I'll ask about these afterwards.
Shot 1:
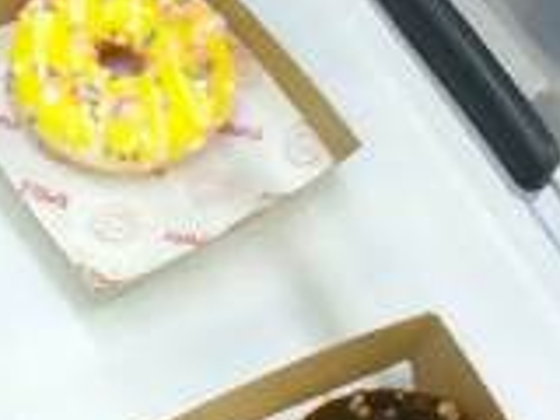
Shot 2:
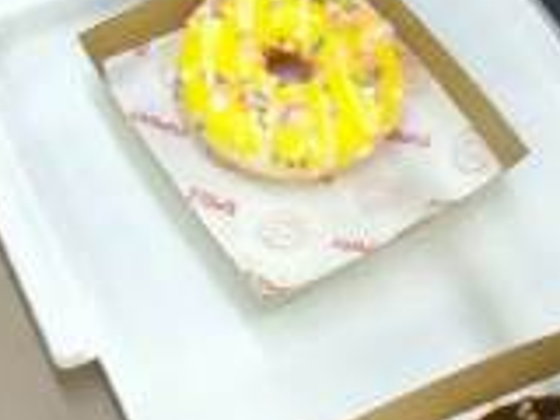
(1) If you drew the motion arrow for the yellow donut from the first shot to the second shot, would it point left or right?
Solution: right
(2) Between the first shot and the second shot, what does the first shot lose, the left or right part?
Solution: left
